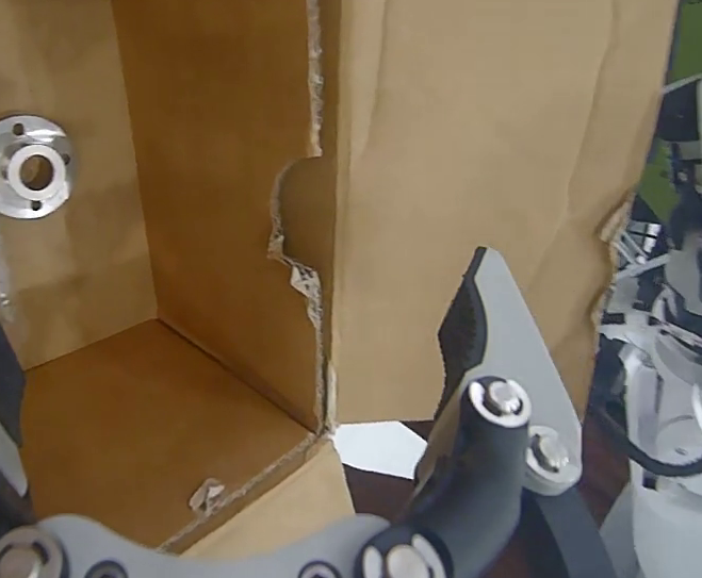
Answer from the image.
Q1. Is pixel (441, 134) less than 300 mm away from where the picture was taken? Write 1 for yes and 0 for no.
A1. 1

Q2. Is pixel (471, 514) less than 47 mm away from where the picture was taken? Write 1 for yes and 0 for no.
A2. 0

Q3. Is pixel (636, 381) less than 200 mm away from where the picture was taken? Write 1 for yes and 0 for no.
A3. 0

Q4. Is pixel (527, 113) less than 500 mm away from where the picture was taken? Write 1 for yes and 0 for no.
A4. 1

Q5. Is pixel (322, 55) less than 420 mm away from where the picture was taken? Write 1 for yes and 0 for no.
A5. 1

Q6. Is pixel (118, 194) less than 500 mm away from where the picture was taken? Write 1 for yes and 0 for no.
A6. 1

